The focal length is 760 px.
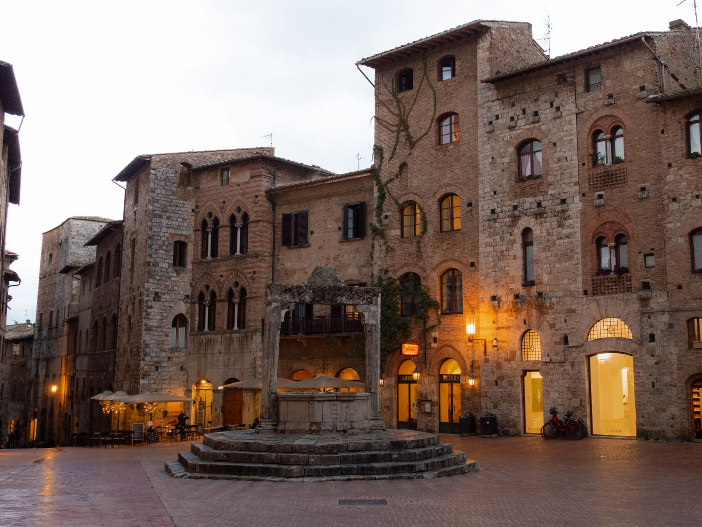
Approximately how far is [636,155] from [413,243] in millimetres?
8627

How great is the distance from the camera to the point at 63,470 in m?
16.6

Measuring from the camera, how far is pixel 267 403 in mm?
17944

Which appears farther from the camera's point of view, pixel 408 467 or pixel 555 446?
pixel 555 446

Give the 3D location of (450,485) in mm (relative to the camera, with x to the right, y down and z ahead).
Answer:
(1809, 4008, 13728)

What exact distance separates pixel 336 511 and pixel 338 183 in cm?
2108

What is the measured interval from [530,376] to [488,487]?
1257 centimetres

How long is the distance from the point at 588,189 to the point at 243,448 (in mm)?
14542

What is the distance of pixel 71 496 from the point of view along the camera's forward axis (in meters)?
12.2

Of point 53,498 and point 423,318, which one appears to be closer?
point 53,498

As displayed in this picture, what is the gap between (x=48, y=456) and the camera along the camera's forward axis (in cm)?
2139

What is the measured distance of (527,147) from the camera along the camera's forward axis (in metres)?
26.4

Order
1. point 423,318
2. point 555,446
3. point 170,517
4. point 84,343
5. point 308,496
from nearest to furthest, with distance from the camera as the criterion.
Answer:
point 170,517, point 308,496, point 555,446, point 423,318, point 84,343

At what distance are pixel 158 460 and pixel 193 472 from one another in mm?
4419

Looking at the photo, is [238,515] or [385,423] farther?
[385,423]

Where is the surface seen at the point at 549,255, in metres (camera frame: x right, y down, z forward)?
(6.55, -0.27, 24.97)

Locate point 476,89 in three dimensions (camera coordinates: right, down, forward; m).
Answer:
(4.57, -6.31, 27.61)

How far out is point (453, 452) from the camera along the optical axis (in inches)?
686

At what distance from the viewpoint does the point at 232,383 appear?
31451mm

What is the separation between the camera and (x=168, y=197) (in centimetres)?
3355

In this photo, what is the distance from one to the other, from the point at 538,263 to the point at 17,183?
22746 mm

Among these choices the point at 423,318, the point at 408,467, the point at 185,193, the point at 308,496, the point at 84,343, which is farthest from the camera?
the point at 84,343

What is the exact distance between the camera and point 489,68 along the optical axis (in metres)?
27.2
